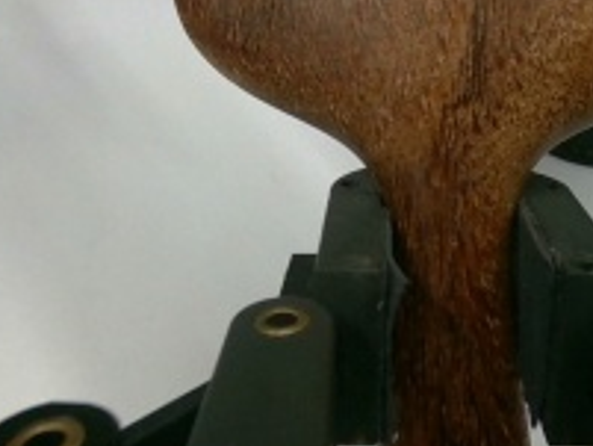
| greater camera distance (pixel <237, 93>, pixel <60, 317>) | pixel <237, 93> |
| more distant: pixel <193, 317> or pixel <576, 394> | pixel <193, 317> |
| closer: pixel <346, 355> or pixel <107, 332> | pixel <346, 355> |
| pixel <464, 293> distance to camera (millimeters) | 79 |
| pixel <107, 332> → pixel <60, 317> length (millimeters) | 18 |
